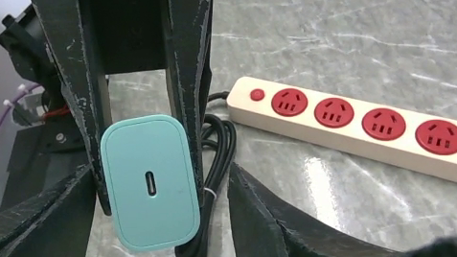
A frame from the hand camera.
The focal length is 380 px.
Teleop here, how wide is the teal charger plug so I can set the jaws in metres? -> ~0.027 m
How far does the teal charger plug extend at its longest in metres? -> ~0.042 m
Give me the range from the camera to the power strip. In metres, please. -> ~0.327 m
